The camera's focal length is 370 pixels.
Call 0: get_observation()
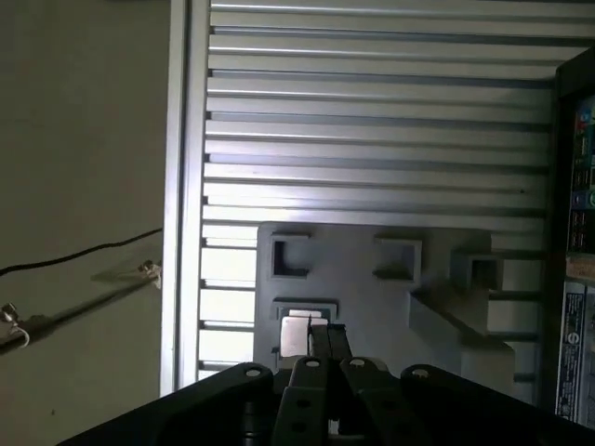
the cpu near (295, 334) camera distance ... 32.6 centimeters
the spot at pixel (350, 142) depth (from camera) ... 34.3 centimeters
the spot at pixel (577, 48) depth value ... 33.5 centimeters
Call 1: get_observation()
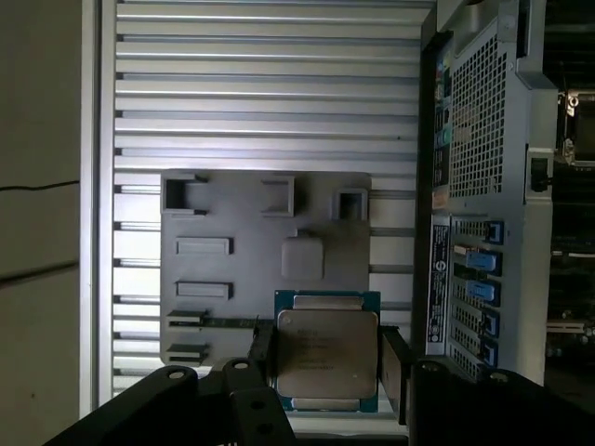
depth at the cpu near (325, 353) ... 15.5 centimeters
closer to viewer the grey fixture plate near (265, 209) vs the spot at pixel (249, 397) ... the spot at pixel (249, 397)
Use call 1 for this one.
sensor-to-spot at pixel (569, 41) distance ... 35.7 centimeters
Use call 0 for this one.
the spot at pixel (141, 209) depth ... 117.8 centimeters
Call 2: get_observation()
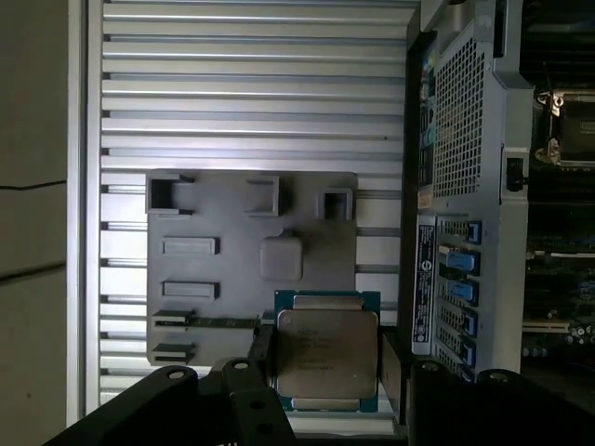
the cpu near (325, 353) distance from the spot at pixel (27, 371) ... 152.2 centimeters
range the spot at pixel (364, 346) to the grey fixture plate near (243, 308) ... 24.9 centimeters
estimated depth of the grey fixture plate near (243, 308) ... 38.6 centimeters
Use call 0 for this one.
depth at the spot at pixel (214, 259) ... 34.8 centimeters
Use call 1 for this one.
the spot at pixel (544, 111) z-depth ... 21.1 centimeters
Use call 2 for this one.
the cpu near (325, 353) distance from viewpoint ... 15.5 centimeters
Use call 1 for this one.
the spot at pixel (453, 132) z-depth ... 31.9 centimeters
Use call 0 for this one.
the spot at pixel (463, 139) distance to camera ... 34.0 centimeters
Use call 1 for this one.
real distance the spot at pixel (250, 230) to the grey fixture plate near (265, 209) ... 2.7 centimeters
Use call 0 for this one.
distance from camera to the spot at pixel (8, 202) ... 117.5 centimeters
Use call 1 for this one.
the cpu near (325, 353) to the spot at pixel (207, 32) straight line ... 36.0 centimeters
